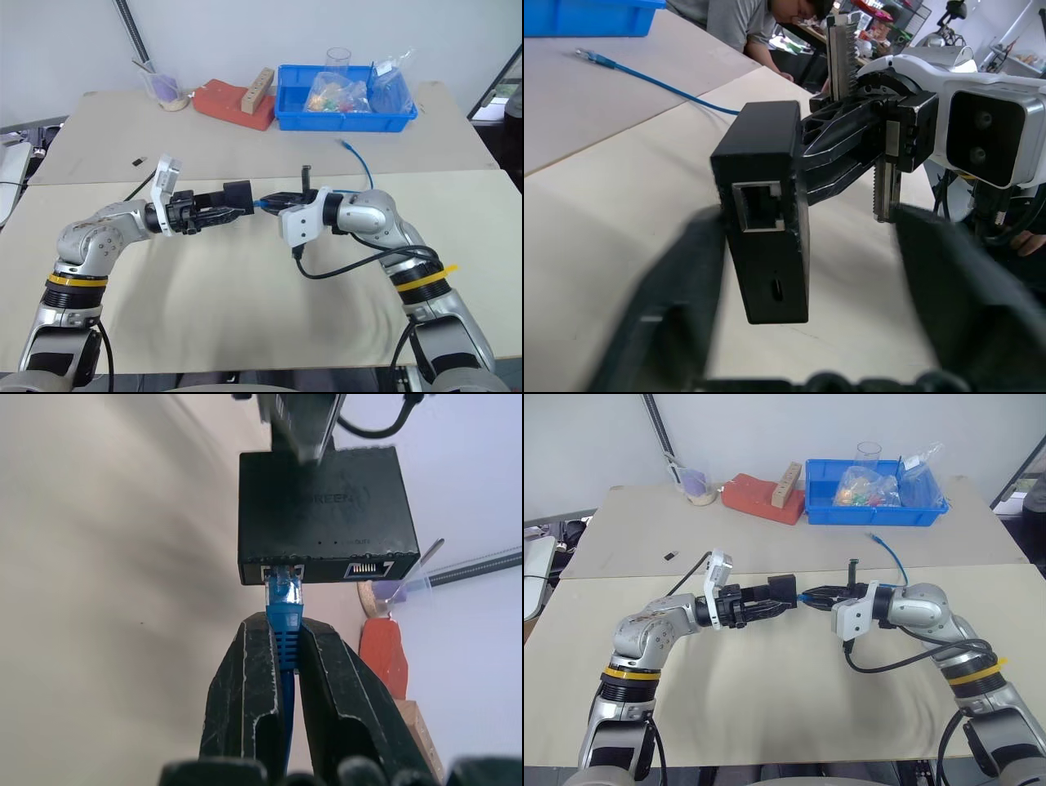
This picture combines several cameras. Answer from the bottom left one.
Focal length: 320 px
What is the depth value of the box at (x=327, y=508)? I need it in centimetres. I'd say 11.2 cm.
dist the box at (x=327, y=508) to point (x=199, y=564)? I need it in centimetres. That's roughly 11.8 cm.
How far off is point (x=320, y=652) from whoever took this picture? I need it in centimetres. Point (x=320, y=652) sits about 7.4 cm away.
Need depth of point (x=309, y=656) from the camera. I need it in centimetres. It's roughly 7.7 cm from the lens.
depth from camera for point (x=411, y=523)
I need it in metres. Close to 0.110 m.
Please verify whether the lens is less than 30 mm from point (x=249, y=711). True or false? False
